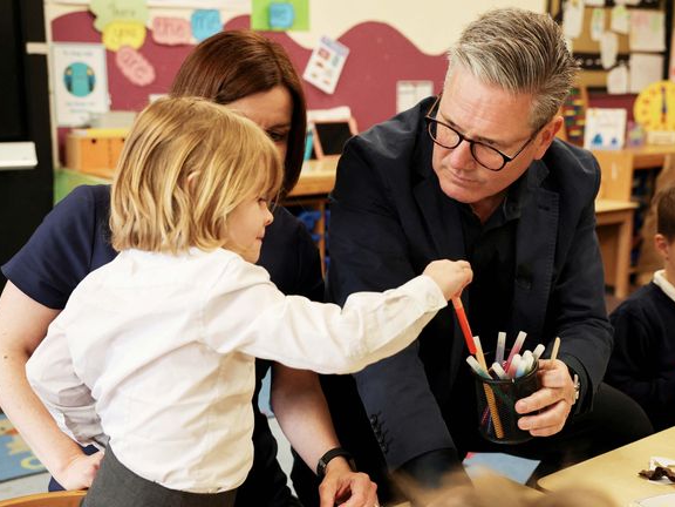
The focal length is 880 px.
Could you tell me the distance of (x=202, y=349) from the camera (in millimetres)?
1109

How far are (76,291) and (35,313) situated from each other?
253 millimetres

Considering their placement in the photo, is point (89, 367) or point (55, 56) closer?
point (89, 367)

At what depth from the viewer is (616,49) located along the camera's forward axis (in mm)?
5668

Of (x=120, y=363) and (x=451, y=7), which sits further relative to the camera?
(x=451, y=7)

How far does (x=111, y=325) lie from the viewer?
1136 mm

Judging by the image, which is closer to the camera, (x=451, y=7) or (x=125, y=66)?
(x=125, y=66)

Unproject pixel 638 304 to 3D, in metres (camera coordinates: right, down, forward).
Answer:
(0.77, 0.13, 2.24)

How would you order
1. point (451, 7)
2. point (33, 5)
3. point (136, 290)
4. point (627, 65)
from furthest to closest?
point (627, 65), point (451, 7), point (33, 5), point (136, 290)

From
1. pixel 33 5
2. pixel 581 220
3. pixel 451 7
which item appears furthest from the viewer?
pixel 451 7

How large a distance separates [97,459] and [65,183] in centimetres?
246

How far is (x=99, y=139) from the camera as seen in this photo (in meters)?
3.55

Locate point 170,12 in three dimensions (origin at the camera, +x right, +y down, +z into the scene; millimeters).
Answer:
(-725, -1046, 3842)

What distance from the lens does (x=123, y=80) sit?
3788mm

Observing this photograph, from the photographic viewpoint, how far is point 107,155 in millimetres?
3579

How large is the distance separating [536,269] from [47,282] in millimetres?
900

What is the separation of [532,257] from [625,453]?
0.43m

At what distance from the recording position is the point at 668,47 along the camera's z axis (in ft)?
19.4

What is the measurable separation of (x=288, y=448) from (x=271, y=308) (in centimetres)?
200

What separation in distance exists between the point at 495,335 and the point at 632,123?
444 centimetres

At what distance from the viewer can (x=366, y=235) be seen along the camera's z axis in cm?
166

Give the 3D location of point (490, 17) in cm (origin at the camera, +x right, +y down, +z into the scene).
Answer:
(26, -41, 152)

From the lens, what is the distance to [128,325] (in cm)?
113
